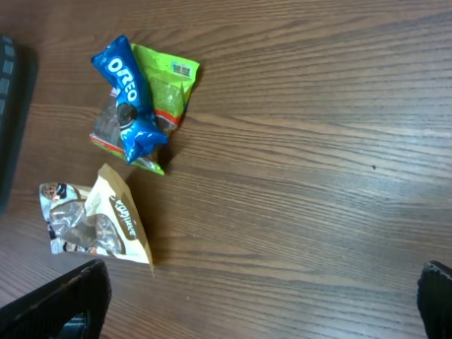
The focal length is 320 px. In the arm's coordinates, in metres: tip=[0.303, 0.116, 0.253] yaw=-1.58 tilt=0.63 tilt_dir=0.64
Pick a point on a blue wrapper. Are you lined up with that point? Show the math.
Blue wrapper: at (114, 63)
Where the gripper would land if lowered straight down: (364, 208)
Error right in the picture ≈ -0.298 m
Error up in the picture ≈ 0.177 m
Picture right, in the arm's axes = (cos(yaw), sin(yaw)) = (cos(-1.58), sin(-1.58)) = (-0.009, -1.000)
Picture up, in the arm's axes = (-sin(yaw), cos(yaw)) = (1.000, -0.009)
Move = error right × picture right + error up × picture up = -0.298 × (-0.009, -1.000) + 0.177 × (1.000, -0.009) = (0.180, 0.296) m
Target = tip + move = (0.303, 0.116) + (0.180, 0.296) = (0.483, 0.412) m
Length of the move = √(0.180² + 0.296²) = 0.346 m
Lined up (within 0.02 m)? 0.346 ≥ 0.02, so no
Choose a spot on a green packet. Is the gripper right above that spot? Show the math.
Green packet: at (169, 71)
Where the gripper would land if lowered straight down: (364, 208)
Error right in the picture ≈ -0.257 m
Error up in the picture ≈ 0.180 m
Picture right, in the arm's axes = (cos(yaw), sin(yaw)) = (cos(-1.58), sin(-1.58)) = (-0.009, -1.000)
Picture up, in the arm's axes = (-sin(yaw), cos(yaw)) = (1.000, -0.009)
Move = error right × picture right + error up × picture up = -0.257 × (-0.009, -1.000) + 0.180 × (1.000, -0.009) = (0.182, 0.255) m
Target = tip + move = (0.303, 0.116) + (0.182, 0.255) = (0.485, 0.371) m
Length of the move = √(0.182² + 0.255²) = 0.313 m
Lined up (within 0.02 m)? 0.313 ≥ 0.02, so no
